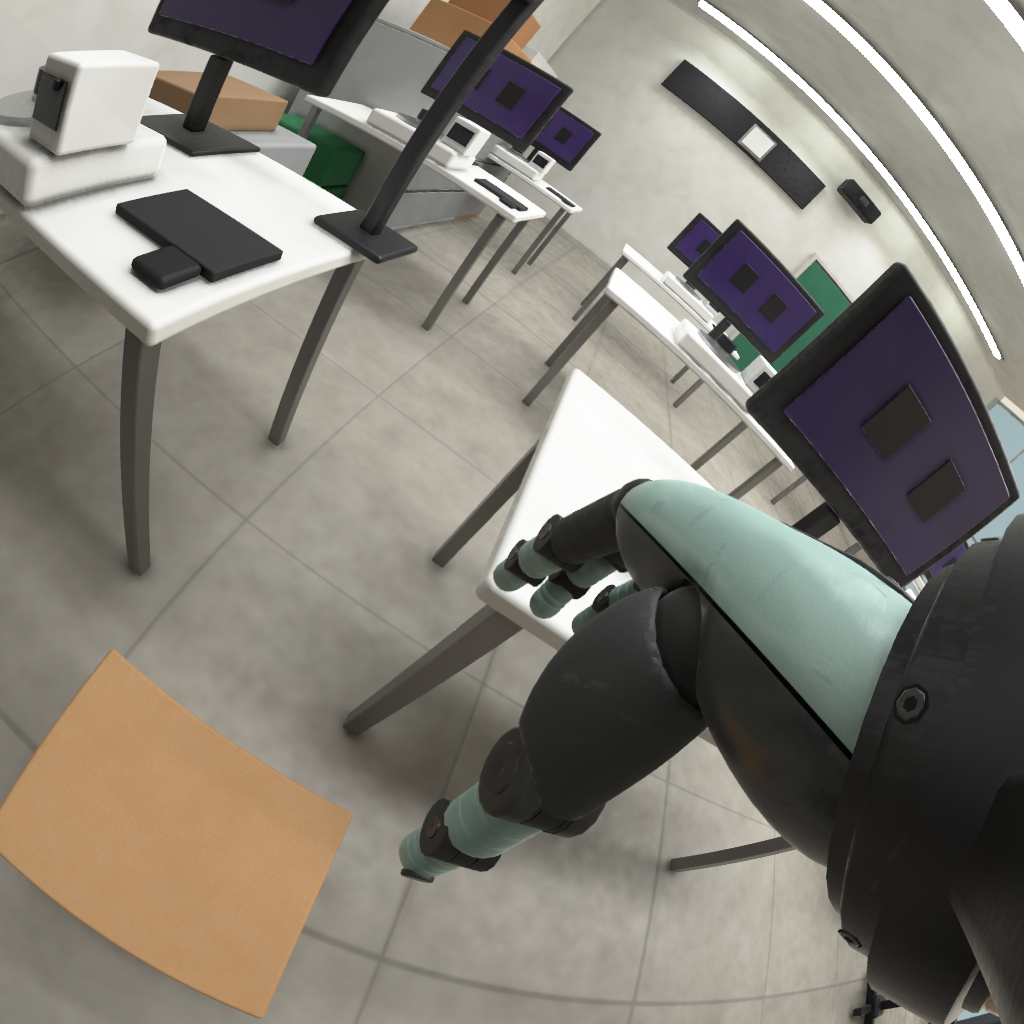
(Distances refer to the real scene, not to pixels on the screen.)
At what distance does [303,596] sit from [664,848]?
1380 mm

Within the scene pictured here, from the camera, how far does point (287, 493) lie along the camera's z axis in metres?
1.285

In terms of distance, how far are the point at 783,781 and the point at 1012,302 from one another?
23.853ft

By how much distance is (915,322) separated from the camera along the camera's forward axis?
63.2 cm

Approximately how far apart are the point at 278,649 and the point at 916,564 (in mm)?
1595

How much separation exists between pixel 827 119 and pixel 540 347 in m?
5.881

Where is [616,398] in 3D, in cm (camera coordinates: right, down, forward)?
(72.6, -78.8, 323.6)

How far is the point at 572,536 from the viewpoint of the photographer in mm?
149

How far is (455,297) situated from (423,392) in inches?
43.71

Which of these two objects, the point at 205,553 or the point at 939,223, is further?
the point at 939,223

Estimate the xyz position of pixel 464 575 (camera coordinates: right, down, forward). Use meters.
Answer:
(-0.150, 0.201, 1.510)

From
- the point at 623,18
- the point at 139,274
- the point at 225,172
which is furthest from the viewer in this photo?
the point at 623,18

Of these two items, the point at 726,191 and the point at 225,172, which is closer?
the point at 225,172

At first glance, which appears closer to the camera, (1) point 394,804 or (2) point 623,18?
(1) point 394,804

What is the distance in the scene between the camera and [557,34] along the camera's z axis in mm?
4039

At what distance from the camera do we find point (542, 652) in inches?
59.35

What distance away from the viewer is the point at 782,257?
5481 mm

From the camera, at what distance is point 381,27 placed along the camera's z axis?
1.661m

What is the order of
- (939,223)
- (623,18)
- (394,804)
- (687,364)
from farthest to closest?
(623,18)
(939,223)
(687,364)
(394,804)

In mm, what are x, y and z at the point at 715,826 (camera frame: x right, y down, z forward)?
(773, 1194, 1448)

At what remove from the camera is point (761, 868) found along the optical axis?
4.684 feet

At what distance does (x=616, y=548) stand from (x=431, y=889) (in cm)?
114.1

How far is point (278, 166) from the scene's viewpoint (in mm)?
865
